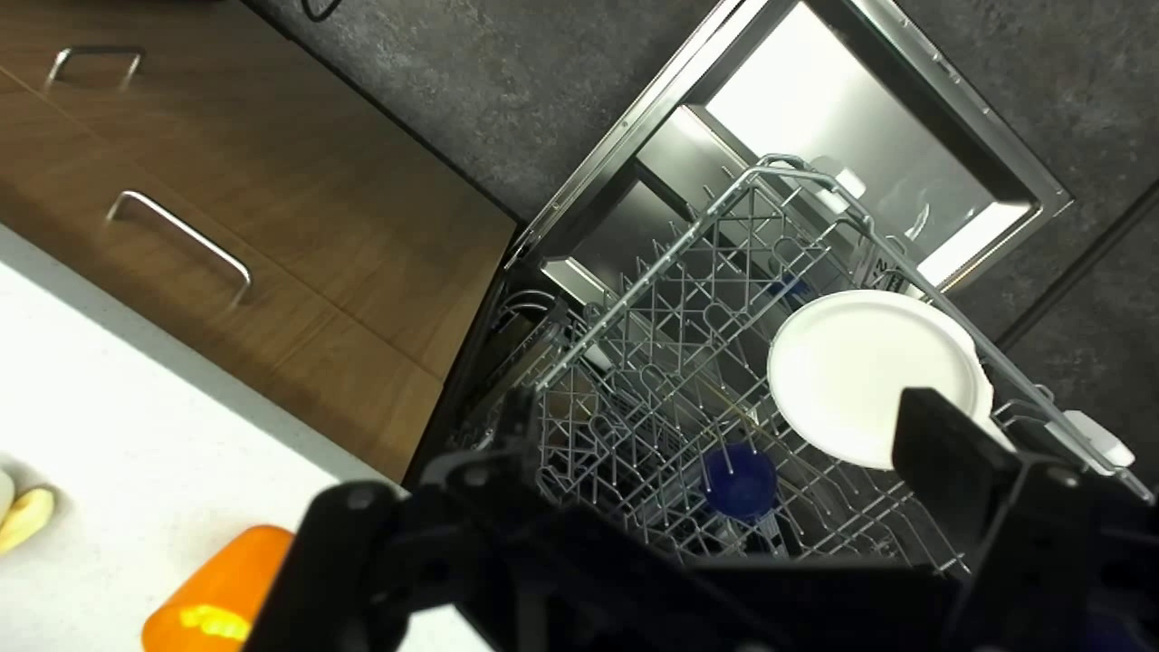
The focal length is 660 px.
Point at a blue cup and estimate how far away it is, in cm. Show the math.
Location: (742, 482)
Endpoints: (740, 442), (740, 522)
Size in pixels = 522 − 442 = 80 px
True size ≈ 8.3 cm
Depth = focal length × true size ÷ size in pixels = 660 × 8.3 ÷ 80 = 68.5 cm
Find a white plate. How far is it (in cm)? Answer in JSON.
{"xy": [865, 371], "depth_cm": 58.6}
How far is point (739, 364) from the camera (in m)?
0.73
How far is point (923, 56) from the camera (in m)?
0.92
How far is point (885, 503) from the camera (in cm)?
77.6
